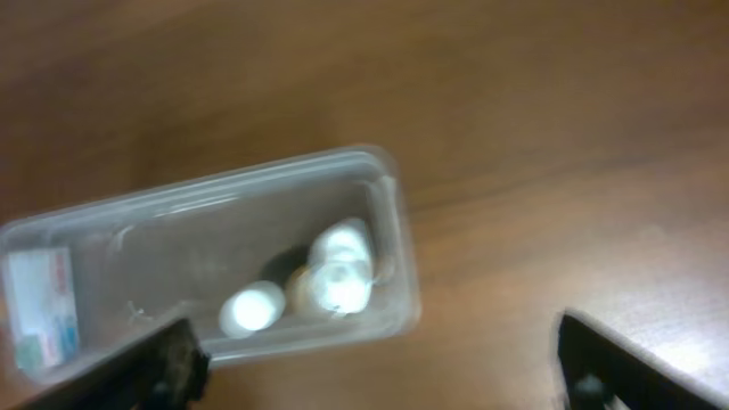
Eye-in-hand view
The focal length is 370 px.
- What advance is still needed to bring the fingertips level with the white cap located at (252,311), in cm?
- approx. 15.3 cm
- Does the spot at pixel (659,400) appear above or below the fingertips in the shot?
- below
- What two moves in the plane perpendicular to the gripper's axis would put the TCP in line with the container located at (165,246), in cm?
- 20.5 cm to the left / 12.8 cm down
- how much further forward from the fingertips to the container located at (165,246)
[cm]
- approx. 25.6 cm
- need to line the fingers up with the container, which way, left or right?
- left
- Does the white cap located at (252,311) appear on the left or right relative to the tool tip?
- left
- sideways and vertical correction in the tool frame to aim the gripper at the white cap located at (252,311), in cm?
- 8.5 cm to the left / 12.4 cm down
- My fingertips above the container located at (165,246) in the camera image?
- no
